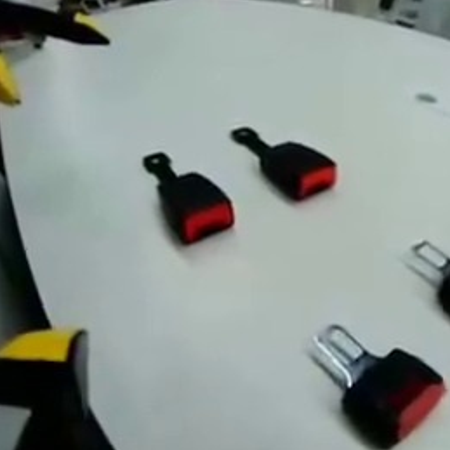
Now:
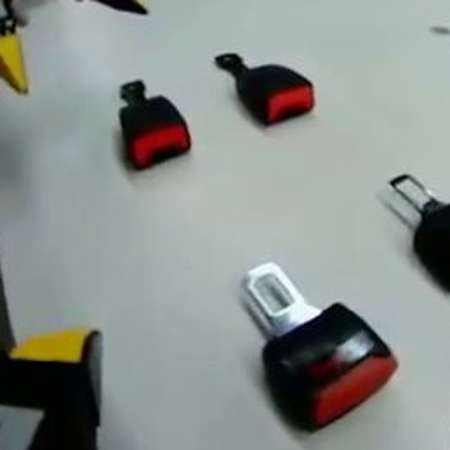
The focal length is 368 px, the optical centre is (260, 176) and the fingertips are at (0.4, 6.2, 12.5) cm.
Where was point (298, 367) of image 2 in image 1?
[375, 402]
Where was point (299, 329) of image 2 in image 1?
[370, 372]
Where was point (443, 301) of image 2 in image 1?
out of view
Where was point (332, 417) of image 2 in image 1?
[403, 436]
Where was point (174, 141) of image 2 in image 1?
[220, 218]
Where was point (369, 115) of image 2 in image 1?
[380, 187]
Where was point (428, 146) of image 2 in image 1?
[434, 213]
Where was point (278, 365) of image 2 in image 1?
[358, 403]
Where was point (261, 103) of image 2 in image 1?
[291, 180]
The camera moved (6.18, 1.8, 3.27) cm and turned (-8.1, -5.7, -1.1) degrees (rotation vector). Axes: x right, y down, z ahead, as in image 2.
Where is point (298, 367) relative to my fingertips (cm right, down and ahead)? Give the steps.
Same point in image 1: (375, 402)
Lens distortion: too large to triangulate
Estimated depth ≈ 13.6 cm
Right of the camera ≈ 1.6 cm
Down from the camera ≈ 7.8 cm
Offset = (right, down, depth) - fingertips = (1.6, 7.8, 13.6) - (0.4, 6.2, 12.5) = (1.2, 1.6, 1.1) cm
Would the fingertips close on that exact spot? maybe
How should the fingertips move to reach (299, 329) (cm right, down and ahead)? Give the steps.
Same point in image 1: (370, 372)
Lens distortion: too large to triangulate
Estimated depth ≈ 15.3 cm
Right of the camera ≈ 1.7 cm
Down from the camera ≈ 6.8 cm
Offset = (right, down, depth) - fingertips = (1.7, 6.8, 15.3) - (0.4, 6.2, 12.5) = (1.3, 0.6, 2.8) cm
Would the fingertips close on that exact spot? no
